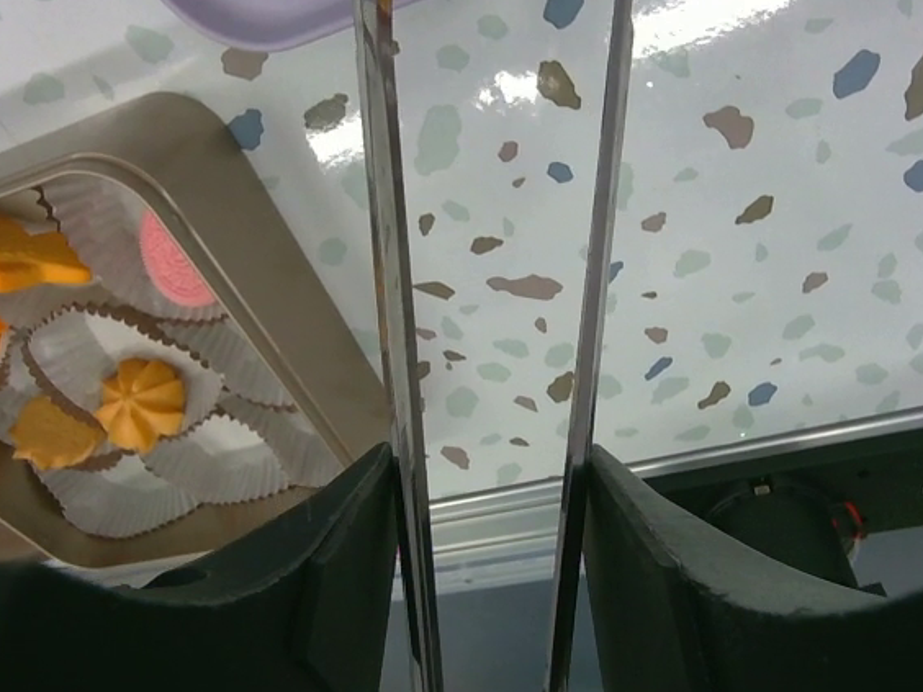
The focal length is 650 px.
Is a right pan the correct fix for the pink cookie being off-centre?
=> no
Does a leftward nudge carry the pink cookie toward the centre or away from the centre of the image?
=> away from the centre
